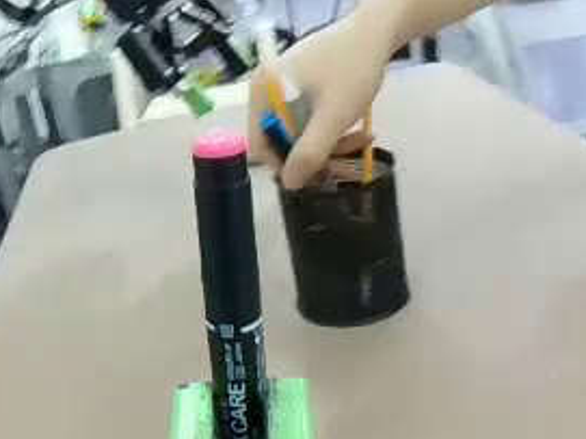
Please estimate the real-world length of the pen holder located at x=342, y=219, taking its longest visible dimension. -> Approx. 10.5 cm.
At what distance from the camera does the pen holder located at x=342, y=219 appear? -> Approx. 47.8 cm.
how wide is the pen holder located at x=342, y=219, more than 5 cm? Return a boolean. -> True
